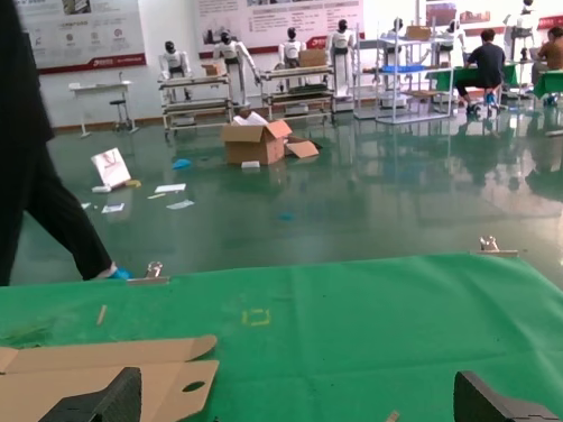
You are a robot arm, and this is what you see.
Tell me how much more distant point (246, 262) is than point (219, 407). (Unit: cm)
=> 197cm
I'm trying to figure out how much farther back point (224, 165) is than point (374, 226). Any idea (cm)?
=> 165cm
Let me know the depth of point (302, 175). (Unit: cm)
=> 393cm
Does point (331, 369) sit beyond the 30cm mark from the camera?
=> yes
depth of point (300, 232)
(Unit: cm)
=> 278cm
